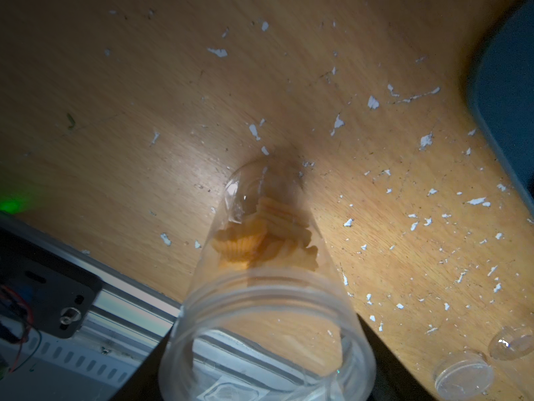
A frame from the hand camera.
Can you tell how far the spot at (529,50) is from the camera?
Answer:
Around 14.1 cm.
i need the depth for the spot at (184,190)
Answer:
Roughly 16.6 cm.
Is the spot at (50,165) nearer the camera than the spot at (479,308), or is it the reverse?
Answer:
The closer one is the spot at (50,165).
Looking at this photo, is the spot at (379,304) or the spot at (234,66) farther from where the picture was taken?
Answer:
The more distant is the spot at (379,304).
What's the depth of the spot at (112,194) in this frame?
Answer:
I'd say 16.4 cm.
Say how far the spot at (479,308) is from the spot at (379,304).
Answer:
Estimated: 10.8 cm.
